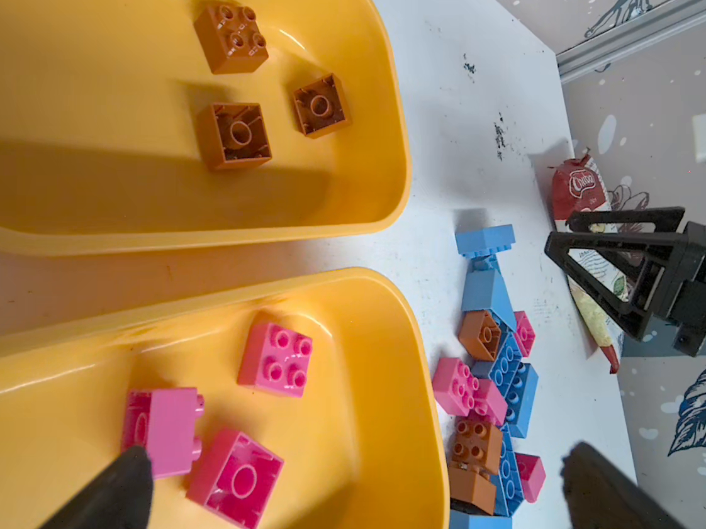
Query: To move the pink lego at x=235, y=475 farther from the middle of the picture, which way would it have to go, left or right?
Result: Left
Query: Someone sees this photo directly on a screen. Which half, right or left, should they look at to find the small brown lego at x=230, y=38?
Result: Left
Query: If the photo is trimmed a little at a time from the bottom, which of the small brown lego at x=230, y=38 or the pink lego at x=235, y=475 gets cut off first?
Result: The pink lego
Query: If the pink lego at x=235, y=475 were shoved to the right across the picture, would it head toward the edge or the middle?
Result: The middle
